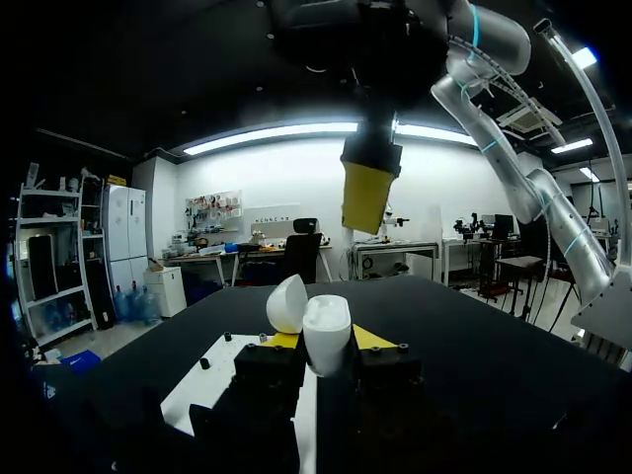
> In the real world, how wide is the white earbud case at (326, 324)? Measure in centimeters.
2.3cm.
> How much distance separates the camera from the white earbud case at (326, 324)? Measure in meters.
0.101m.
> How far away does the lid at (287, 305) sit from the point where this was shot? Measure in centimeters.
10.7cm.
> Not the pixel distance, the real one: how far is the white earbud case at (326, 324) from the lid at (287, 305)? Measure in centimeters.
2.3cm.
